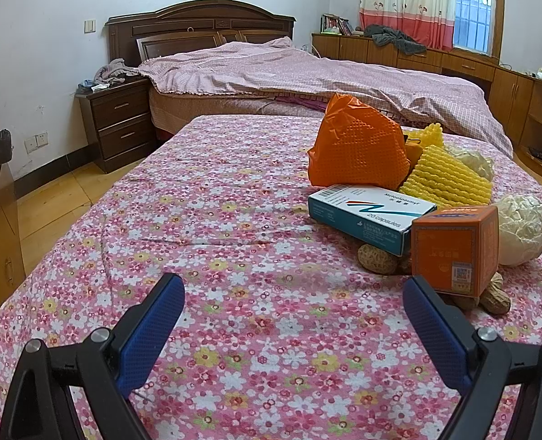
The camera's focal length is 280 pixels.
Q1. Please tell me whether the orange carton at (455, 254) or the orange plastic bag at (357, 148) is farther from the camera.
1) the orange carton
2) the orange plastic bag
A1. 2

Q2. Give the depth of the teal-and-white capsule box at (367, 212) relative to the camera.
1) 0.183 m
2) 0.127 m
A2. 1

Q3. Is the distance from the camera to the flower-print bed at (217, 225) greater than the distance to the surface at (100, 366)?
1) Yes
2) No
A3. 1

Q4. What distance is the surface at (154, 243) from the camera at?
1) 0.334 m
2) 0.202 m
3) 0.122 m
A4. 2

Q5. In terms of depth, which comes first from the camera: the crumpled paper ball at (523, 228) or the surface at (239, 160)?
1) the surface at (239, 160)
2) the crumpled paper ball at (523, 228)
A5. 2

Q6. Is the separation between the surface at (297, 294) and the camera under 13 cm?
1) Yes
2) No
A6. 2

